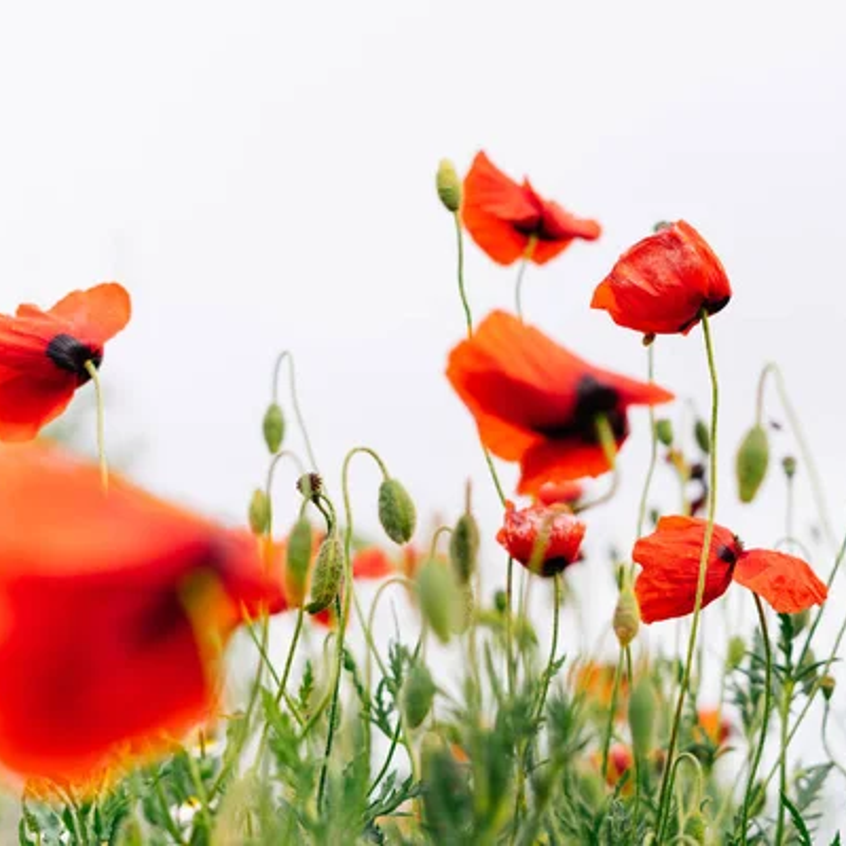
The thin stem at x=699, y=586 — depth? 28.6 inches
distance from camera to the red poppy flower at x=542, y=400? 25.5 inches
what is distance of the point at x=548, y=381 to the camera 25.4 inches
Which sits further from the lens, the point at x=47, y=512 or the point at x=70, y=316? The point at x=70, y=316
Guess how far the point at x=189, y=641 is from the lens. 19.8 inches
